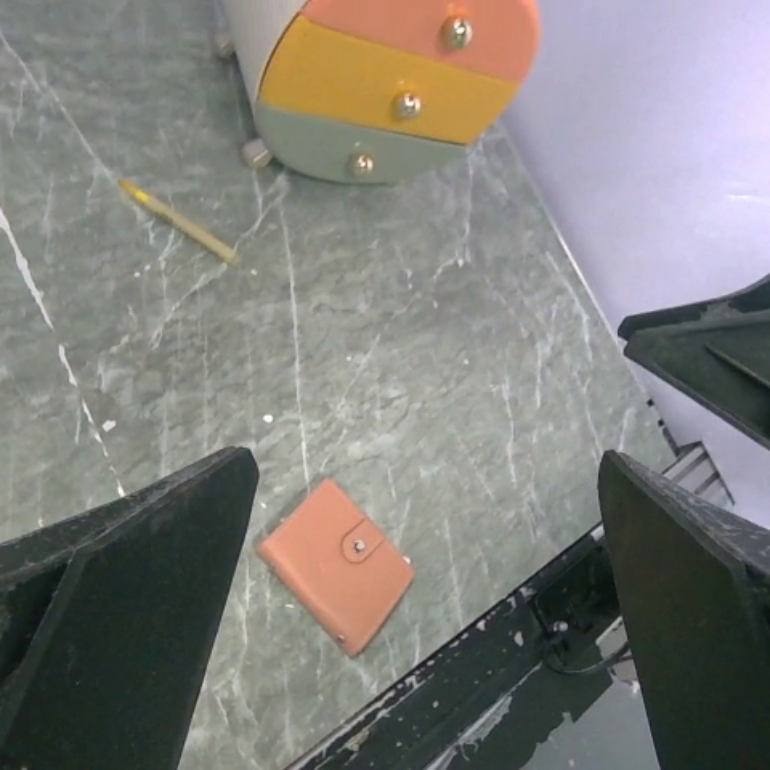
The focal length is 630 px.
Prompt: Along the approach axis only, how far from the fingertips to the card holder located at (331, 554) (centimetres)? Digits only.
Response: 12.1

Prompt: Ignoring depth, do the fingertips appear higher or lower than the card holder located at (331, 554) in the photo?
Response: higher

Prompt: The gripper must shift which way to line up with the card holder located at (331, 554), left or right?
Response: left

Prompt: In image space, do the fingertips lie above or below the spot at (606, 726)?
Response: above

